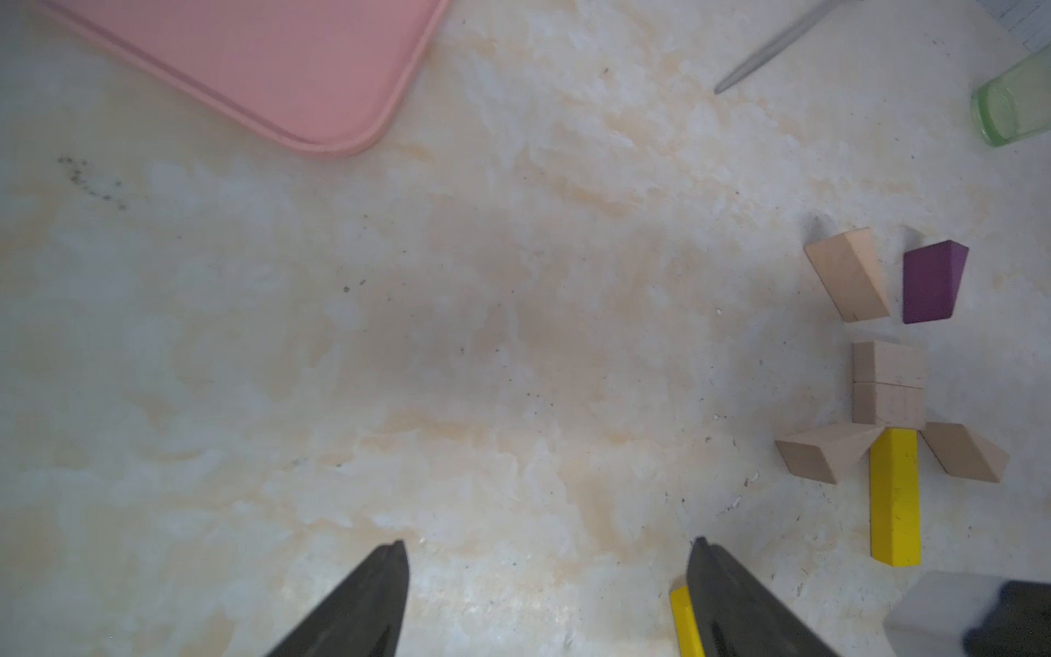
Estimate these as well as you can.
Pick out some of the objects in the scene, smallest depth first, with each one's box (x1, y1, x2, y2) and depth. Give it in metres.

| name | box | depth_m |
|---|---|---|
| pink plastic tray | [37, 0, 449, 155] | 0.171 |
| wooden block | [775, 423, 883, 484] | 0.215 |
| wooden block | [805, 228, 890, 322] | 0.247 |
| yellow rectangular block | [870, 428, 921, 567] | 0.249 |
| wooden block | [853, 383, 926, 429] | 0.255 |
| wooden block | [852, 341, 927, 388] | 0.257 |
| metal utensil | [714, 0, 846, 95] | 0.273 |
| purple block | [903, 240, 969, 324] | 0.280 |

